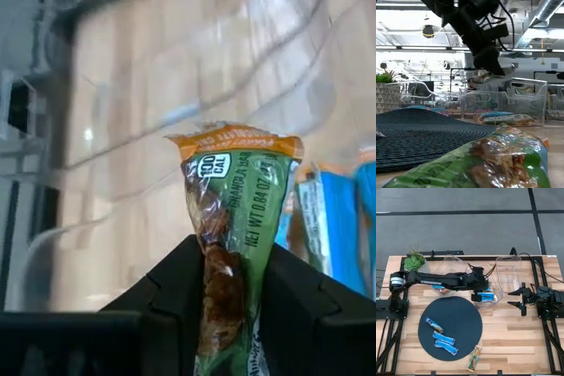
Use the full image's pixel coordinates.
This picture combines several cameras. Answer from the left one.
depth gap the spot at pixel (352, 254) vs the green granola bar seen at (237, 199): 9.5 cm.
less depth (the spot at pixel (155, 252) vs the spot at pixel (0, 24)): The spot at pixel (155, 252).
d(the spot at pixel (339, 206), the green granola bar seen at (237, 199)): 12.7 cm.
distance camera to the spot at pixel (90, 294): 30.6 cm.
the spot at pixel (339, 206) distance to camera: 18.9 cm.
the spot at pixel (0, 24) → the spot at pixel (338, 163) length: 299.8 cm.
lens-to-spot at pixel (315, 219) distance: 18.5 cm.
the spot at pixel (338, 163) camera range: 22.7 cm.
